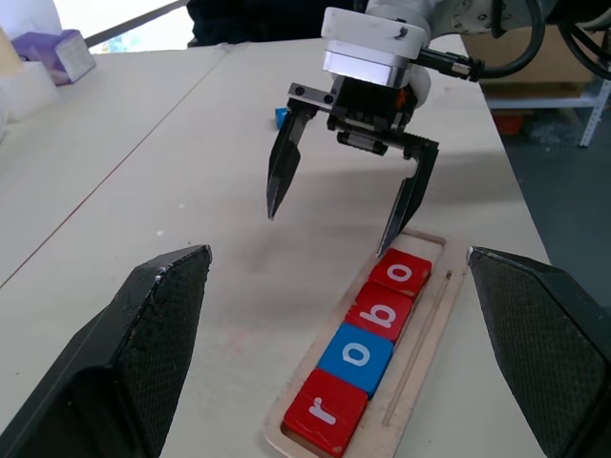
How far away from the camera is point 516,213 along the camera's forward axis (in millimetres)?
271

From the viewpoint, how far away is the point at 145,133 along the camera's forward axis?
1.395 ft

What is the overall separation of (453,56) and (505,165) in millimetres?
166

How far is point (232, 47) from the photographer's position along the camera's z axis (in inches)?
25.90

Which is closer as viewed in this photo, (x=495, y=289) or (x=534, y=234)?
(x=495, y=289)

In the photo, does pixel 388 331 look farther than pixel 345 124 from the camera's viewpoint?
No

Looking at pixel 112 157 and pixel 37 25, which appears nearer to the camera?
pixel 112 157

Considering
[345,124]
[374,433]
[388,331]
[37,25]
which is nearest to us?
[374,433]

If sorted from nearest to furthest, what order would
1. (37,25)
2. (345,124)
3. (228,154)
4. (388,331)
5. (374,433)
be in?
(374,433)
(388,331)
(345,124)
(228,154)
(37,25)

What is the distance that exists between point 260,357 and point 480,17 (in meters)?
0.255

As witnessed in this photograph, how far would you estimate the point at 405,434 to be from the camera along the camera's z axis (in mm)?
166

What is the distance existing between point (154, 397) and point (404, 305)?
0.167 metres

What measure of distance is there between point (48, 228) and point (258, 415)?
0.244 meters

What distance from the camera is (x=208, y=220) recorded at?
292mm

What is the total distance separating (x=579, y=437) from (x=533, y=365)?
14 mm

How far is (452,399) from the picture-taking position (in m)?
0.175

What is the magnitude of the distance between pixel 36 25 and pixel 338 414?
2.313ft

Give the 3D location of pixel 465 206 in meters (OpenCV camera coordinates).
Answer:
(0.123, -0.019, 0.280)

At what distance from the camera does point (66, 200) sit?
0.333 meters

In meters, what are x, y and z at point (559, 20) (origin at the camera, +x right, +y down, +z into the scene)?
(0.175, -0.144, 0.248)

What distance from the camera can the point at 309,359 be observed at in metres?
0.198

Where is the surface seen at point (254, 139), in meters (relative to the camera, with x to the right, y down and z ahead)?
(-0.049, -0.096, 0.389)

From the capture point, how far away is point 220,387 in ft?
0.626
